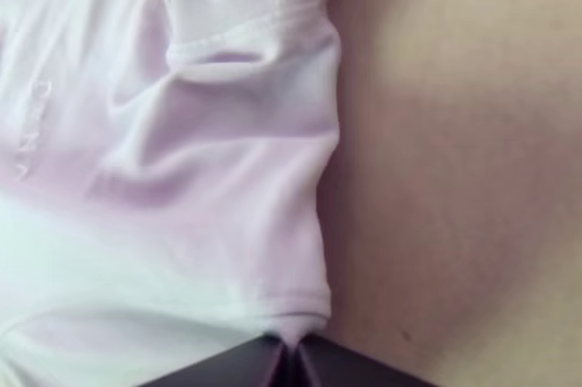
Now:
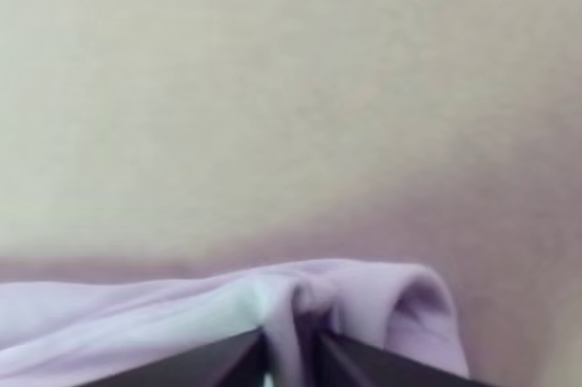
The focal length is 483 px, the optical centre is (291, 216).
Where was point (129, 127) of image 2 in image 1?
out of view
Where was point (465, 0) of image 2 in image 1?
out of view
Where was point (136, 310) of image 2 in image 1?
out of view
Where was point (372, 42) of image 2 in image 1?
out of view
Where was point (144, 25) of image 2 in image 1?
out of view
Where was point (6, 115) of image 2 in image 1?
out of view
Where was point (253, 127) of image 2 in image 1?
out of view
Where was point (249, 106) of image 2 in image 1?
out of view
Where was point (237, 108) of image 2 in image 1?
out of view
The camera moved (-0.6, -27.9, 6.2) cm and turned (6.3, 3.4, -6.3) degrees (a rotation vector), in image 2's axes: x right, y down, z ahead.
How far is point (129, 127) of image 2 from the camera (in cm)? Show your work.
In image 1: out of view, so can't triangulate
Estimated depth ≈ 16.1 cm
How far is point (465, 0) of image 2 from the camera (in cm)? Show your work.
In image 1: out of view, so can't triangulate
Estimated depth ≈ 12.9 cm
